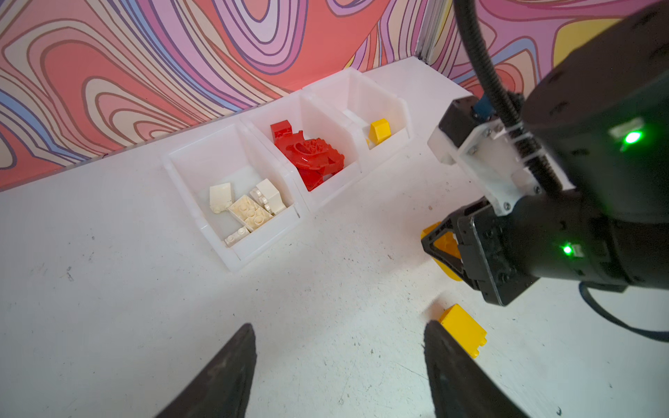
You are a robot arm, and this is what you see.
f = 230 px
### Does the loose yellow brick near column 463, row 331 appear deeper in the image than the small yellow brick near column 379, row 131?
No

### Pixel column 151, row 64 vs pixel column 237, row 398: how much deeper into the scene is the first (cm)? Leave out the unit.
33.0

### whats closer to the camera pixel column 228, row 121 or pixel column 550, row 221
pixel column 550, row 221

